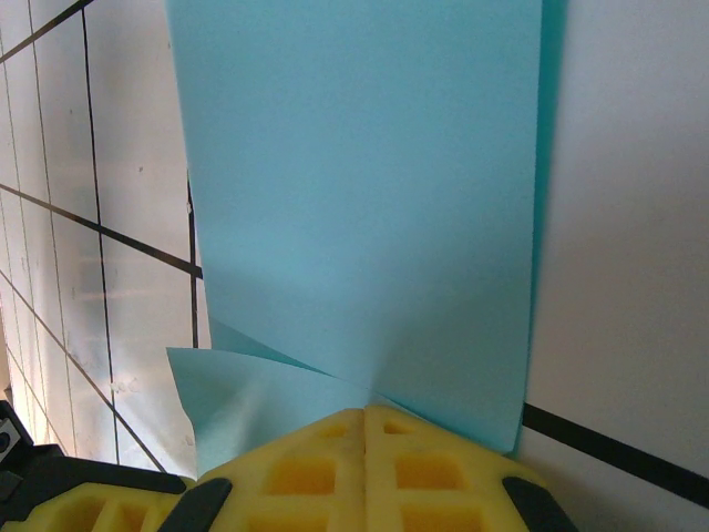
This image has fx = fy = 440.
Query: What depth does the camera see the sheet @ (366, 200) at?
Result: 8.8 centimetres
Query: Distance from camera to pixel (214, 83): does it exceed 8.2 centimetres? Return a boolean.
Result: True
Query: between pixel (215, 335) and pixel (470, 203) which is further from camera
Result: Pixel (215, 335)
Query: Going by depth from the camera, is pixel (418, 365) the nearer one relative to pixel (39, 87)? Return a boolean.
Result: True
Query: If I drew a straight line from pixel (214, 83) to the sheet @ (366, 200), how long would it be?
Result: 6.5 centimetres
